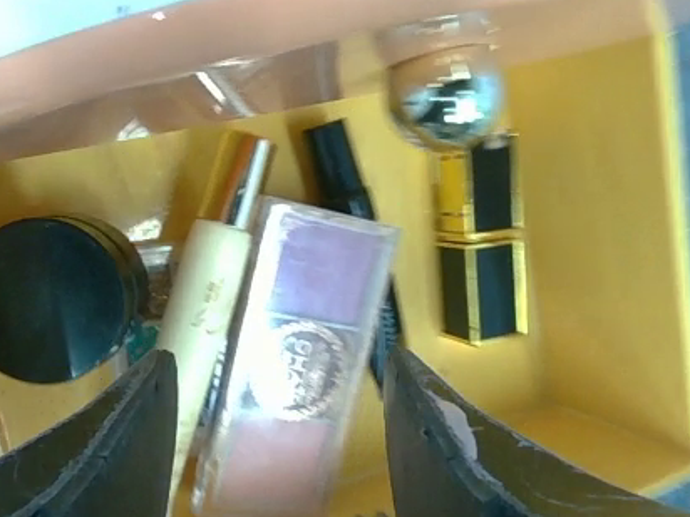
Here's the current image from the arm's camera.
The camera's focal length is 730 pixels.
Estimate how far from the lens pixel column 176, row 220 is. Report lengths in cm. Digits only. 23.4
Check the photo: how much farther is pixel column 592, row 320 than pixel column 317, row 271? Report lengths in cm. Digits only. 3.9
How far apart, point to point, are pixel column 180, row 350 and pixel column 652, row 206? Report lengths in cm. Digits only. 15.4
